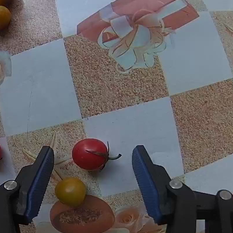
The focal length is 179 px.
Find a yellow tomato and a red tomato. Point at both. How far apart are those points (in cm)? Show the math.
Yellow tomato: at (70, 191), depth ≈ 11.0 cm
Red tomato: at (90, 154), depth ≈ 10.8 cm
Offset in the image plane ≈ 3.1 cm
Depth offset = 11.0 - 10.8 = 0.2 cm
Straight-line distance = √(offset in the image plane² + depth offset²) = √(3.1² + 0.2²) = 3.1 cm
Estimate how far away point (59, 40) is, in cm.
13.1
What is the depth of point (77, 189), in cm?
11.1
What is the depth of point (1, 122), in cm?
13.4
